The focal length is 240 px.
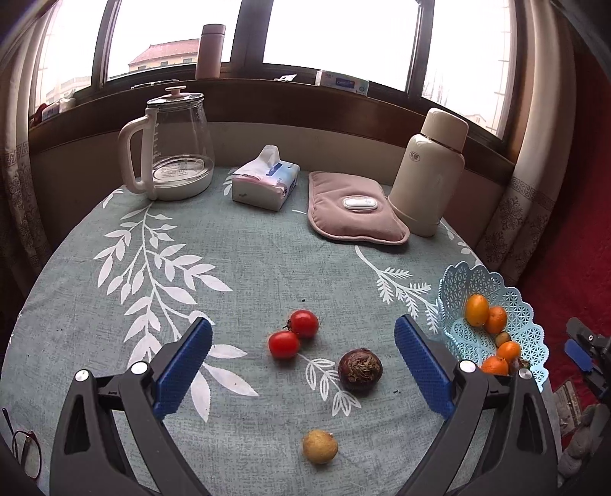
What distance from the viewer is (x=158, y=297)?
0.225 metres

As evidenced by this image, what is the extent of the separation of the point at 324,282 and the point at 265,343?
111 mm

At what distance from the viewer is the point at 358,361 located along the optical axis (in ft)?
0.623

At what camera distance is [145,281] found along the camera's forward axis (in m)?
0.235

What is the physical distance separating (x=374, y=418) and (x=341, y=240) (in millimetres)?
249

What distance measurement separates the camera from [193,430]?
0.433 feet

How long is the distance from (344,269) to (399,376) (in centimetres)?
15.6

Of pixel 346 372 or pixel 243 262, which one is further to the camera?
pixel 243 262

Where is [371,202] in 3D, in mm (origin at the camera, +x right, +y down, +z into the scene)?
(118, -85, 388)

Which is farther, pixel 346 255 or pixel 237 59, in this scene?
pixel 237 59

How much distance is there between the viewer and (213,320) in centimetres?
22.0

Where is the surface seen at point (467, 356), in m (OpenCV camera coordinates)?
(0.204, 0.129, 0.217)

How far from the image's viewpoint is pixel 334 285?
11.37 inches

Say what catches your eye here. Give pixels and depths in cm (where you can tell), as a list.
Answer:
- tissue pack [265,179]: 37.8 cm
- dark purple fruit [360,369]: 18.4 cm
- glass kettle [170,147]
- cream thermos [430,172]: 35.9 cm
- small yellowish fruit [320,446]: 12.4 cm

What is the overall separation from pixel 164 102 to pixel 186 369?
39.5 centimetres

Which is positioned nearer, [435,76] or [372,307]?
[372,307]

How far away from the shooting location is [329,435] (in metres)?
0.137

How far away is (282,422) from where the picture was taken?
0.155 metres
